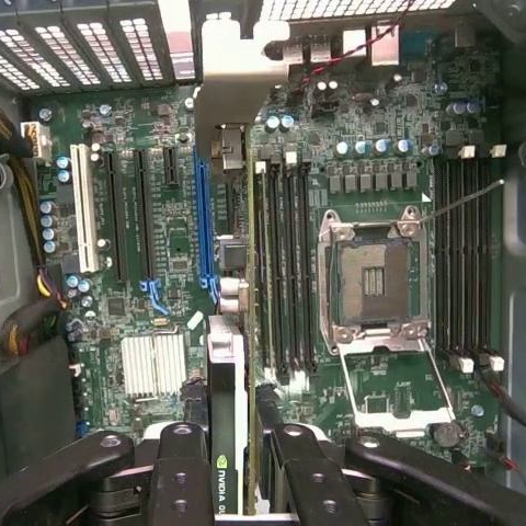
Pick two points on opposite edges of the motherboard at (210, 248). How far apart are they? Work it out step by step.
Actual size ≈ 31.6 cm
Edges: (45, 248), (499, 248)
Size in the image = 499 - 45 = 454 px
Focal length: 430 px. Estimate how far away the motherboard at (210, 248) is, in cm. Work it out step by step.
Distance = focal length * actual size / size in the image = 430 * 31.6 / 454 = 29.9 cm
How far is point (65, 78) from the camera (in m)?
0.270
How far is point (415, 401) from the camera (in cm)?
31.1
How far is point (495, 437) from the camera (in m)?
0.311
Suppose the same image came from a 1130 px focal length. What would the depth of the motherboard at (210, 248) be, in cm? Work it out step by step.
Distance = focal length * actual size / size in the image = 1130 * 31.6 / 454 = 78.7 cm
